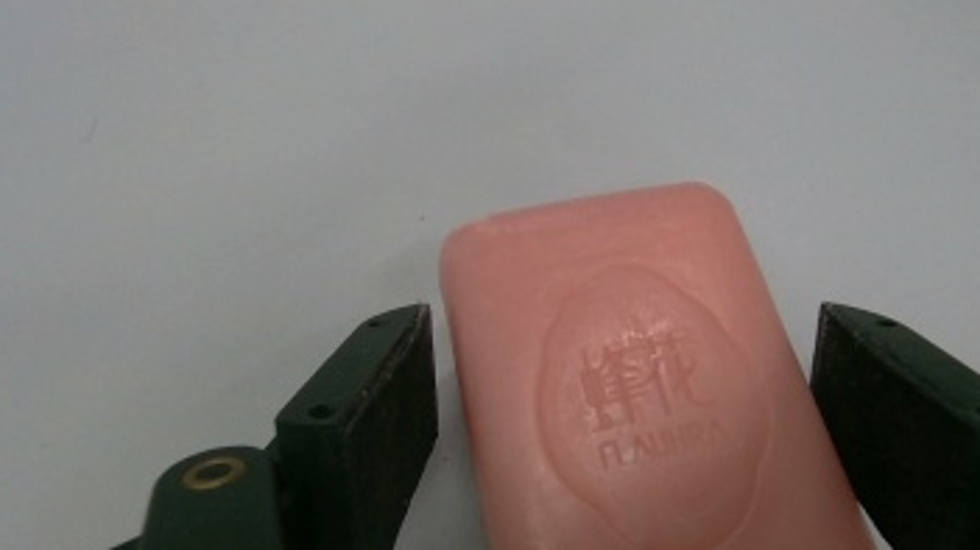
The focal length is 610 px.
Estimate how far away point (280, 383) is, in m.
0.12
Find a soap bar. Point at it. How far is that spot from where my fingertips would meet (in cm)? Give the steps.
Where the fingertips would meet: at (610, 350), depth ~ 11.4 cm
Soap bar: at (674, 526), depth ~ 8.1 cm
Forward = object depth - fingertip depth = 8.1 - 11.4 = -3.3 cm
Right of the fingertips ~ 0.6 cm
Down from the fingertips ~ 2.1 cm
Straight-line distance = sqrt(forward**2 + right**2 + down**2) = sqrt((-3.3)**2 + 0.6**2 + 2.1**2) = 4.0 cm
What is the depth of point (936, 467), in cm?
7.0
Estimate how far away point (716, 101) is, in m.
0.15
